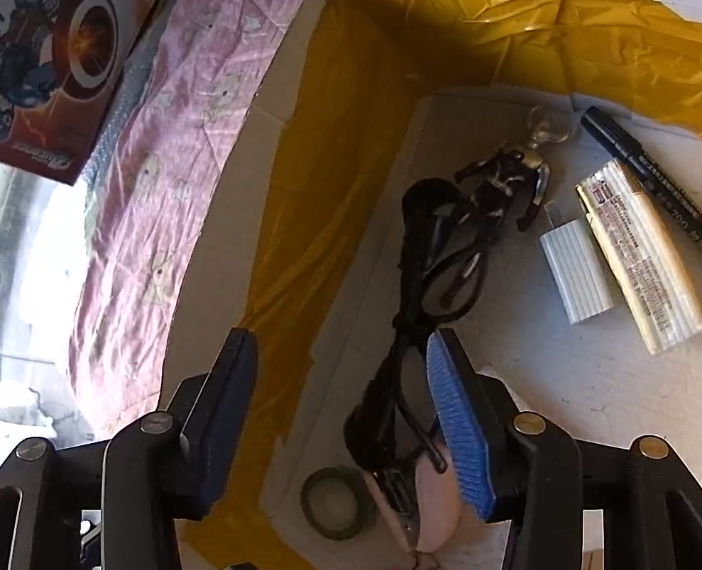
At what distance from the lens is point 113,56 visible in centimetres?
49.3

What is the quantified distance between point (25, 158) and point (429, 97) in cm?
57.0

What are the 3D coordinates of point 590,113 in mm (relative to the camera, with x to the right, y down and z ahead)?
(124, -83, 188)

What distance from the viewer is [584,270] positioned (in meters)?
0.166

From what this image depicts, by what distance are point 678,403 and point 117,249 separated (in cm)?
51.0

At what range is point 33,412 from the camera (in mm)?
2421

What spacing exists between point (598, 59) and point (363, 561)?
29.6 cm

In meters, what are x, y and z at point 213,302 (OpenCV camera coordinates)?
(-0.058, 0.008, 0.181)

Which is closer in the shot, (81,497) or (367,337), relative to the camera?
(81,497)

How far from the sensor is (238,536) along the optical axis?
228 mm

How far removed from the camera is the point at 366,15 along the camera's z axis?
17.7cm

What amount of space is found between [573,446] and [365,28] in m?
0.194

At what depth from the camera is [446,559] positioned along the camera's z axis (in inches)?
8.12

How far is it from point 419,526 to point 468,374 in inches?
5.64

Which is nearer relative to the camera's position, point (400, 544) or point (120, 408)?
point (400, 544)

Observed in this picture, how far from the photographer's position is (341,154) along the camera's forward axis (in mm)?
211

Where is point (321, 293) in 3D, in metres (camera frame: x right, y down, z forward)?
(-0.016, 0.004, 0.233)

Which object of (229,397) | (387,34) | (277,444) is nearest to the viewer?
(229,397)

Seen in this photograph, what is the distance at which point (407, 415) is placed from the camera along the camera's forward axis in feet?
0.702

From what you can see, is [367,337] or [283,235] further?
[367,337]

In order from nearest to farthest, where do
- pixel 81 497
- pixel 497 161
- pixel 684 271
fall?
pixel 81 497
pixel 684 271
pixel 497 161

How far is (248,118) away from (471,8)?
0.104m

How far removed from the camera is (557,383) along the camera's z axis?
0.638 ft
